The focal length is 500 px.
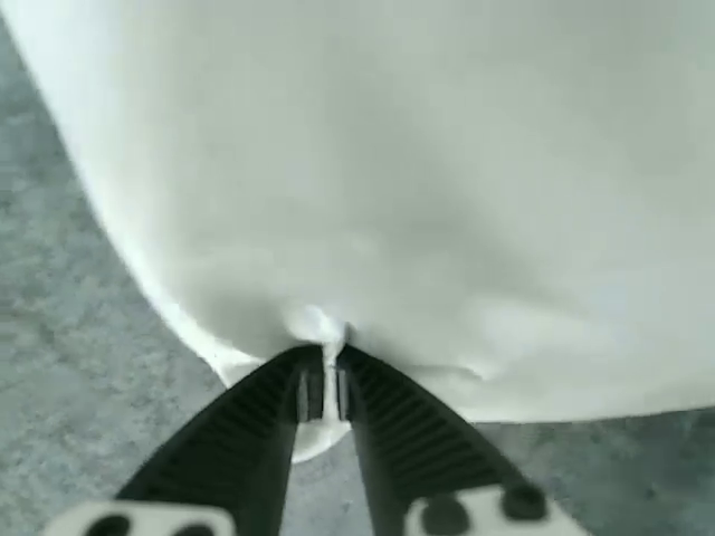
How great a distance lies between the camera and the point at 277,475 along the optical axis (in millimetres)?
96

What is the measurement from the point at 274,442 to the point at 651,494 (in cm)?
13.6

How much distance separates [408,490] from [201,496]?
0.109 ft

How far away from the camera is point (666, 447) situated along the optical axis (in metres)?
0.151

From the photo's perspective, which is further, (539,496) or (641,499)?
(641,499)

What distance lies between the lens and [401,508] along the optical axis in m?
0.079

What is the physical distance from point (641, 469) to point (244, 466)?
5.12 inches

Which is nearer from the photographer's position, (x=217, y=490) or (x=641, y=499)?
(x=217, y=490)

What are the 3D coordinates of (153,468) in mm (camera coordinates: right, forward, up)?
(-34, 85, -33)

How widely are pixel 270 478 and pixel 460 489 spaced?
3.4 centimetres

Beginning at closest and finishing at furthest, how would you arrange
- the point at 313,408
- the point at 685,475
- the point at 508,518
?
the point at 508,518 < the point at 313,408 < the point at 685,475

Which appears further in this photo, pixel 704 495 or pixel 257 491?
pixel 704 495

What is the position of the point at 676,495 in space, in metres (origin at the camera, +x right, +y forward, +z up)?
(0.105, 0.165, -0.074)

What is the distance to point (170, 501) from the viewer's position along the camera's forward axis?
79 mm

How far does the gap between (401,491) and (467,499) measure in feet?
0.039

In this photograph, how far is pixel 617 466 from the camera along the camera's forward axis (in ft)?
0.504

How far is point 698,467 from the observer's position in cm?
15.7

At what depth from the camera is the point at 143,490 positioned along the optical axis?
80 mm

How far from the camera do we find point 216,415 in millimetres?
98

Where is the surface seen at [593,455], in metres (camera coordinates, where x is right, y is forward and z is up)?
(0.070, 0.150, -0.055)

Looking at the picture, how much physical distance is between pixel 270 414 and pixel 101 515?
36 millimetres

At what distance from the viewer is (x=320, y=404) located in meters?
0.121

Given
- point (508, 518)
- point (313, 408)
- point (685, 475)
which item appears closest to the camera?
point (508, 518)
